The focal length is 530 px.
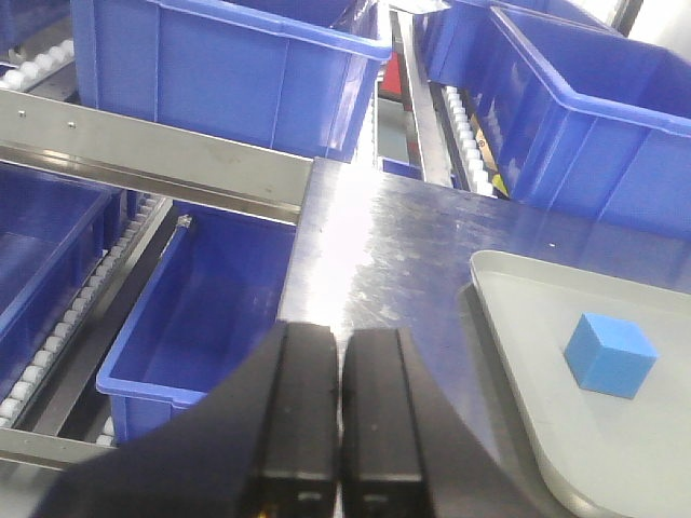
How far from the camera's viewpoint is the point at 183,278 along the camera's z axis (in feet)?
3.506

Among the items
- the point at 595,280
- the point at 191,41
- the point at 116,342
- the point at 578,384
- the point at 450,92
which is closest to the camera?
the point at 578,384

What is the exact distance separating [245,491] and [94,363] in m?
0.981

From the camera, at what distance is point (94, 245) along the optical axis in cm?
107.8

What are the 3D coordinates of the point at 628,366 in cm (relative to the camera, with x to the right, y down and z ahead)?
(17.1, 7.5, 31.3)

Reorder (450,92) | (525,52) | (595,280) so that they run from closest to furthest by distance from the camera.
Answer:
(595,280) < (525,52) < (450,92)

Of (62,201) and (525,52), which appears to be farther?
(62,201)

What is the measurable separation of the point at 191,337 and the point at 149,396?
264 mm

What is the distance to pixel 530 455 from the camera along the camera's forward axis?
27.9 cm

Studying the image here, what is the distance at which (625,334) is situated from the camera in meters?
0.323

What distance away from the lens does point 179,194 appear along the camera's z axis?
2.110 ft

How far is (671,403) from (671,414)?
1.3 cm

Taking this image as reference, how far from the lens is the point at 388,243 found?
44.8 cm

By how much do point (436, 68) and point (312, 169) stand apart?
0.522 m

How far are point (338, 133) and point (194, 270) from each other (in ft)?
2.095

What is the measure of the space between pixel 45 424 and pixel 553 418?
0.808m

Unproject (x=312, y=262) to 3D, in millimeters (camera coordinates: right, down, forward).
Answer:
(-16, 19, 394)

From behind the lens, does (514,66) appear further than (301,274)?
Yes

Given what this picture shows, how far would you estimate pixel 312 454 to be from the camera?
0.251ft

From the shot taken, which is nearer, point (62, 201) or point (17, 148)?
point (17, 148)

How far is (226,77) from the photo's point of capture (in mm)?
558

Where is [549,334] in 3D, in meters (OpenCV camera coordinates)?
(0.148, 0.067, 0.372)

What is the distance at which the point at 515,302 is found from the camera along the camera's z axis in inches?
15.81
